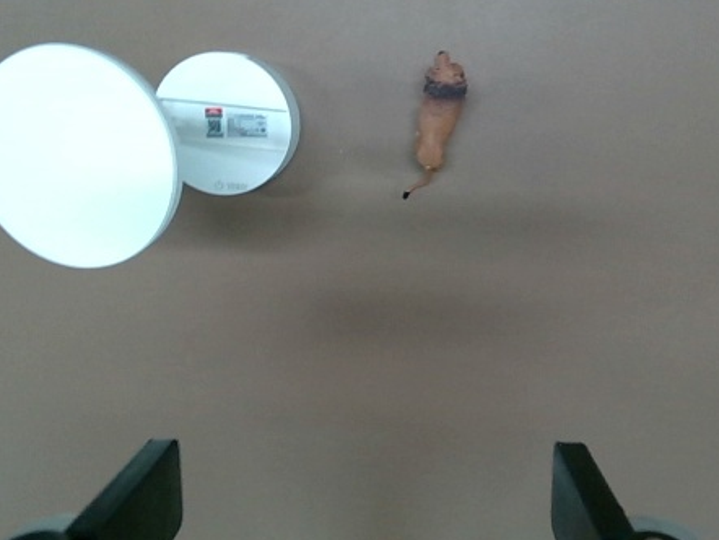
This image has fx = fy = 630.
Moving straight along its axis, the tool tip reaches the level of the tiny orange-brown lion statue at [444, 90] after 0.320 m.
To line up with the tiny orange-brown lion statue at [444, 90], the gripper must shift right.
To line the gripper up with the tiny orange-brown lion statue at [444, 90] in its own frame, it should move 0.037 m to the right and 0.131 m up.
